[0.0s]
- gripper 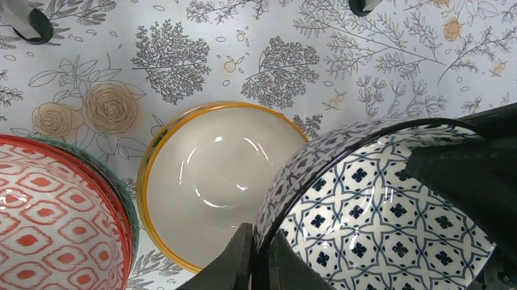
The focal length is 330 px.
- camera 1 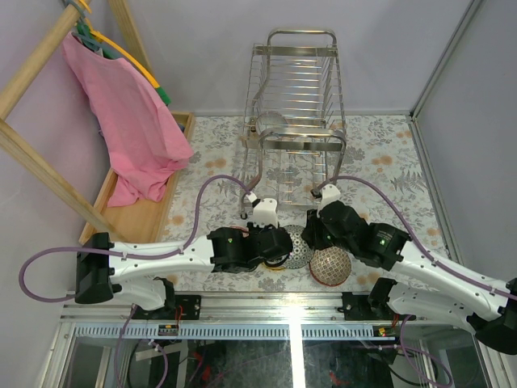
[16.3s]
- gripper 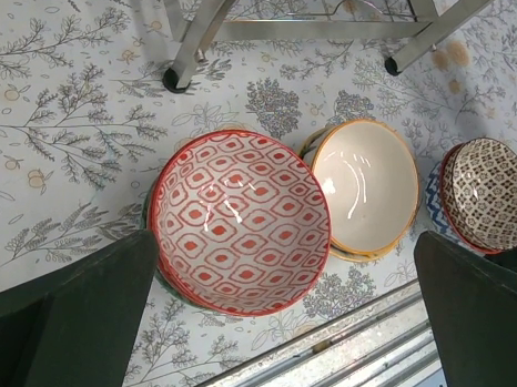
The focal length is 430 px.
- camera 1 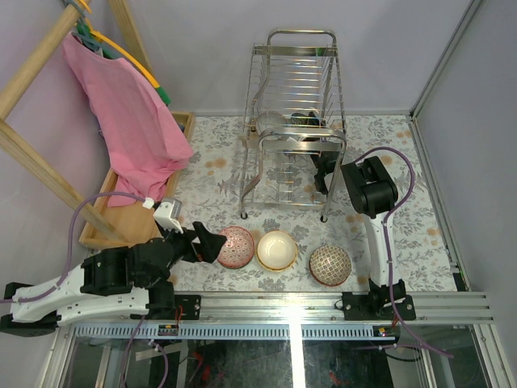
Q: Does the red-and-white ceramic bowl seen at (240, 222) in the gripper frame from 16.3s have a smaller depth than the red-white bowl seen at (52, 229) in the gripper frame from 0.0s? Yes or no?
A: No.
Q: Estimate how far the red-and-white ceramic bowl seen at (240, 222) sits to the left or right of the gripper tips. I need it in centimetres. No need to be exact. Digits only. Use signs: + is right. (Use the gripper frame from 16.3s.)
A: -4
